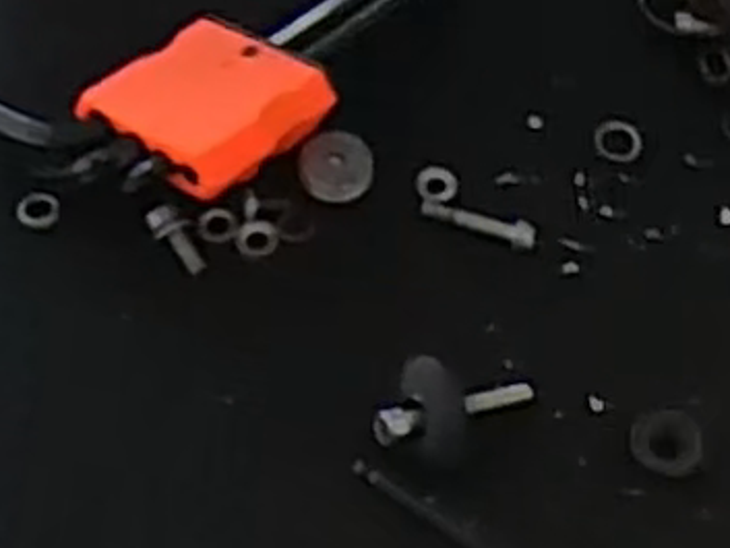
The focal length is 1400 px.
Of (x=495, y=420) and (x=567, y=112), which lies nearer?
(x=495, y=420)

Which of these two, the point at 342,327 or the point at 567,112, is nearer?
the point at 342,327

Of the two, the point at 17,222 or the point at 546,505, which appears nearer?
the point at 546,505

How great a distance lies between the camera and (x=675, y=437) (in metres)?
0.362

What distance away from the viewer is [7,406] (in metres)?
0.368

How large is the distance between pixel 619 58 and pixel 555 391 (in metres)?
0.117

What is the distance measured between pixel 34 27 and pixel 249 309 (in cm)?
13.2

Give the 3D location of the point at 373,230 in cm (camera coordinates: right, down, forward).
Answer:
(0.2, -1.2, 39.8)

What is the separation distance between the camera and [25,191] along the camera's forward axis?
0.401 m

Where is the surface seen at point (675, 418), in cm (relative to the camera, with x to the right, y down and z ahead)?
(8.2, 3.8, 36.3)

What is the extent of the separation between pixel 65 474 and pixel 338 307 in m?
0.084

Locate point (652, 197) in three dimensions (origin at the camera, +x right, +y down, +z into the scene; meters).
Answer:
(0.085, -0.023, 0.409)

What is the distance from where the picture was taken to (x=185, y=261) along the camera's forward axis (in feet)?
1.277

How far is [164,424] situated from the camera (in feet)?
1.199

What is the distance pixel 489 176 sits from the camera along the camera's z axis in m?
0.412

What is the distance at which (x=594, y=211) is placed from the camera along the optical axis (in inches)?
16.00

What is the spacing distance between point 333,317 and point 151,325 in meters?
0.049

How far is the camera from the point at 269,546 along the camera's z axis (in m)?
0.345

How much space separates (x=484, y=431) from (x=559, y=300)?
46 millimetres

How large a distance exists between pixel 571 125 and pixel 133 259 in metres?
0.137

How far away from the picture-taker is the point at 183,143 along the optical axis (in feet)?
1.229
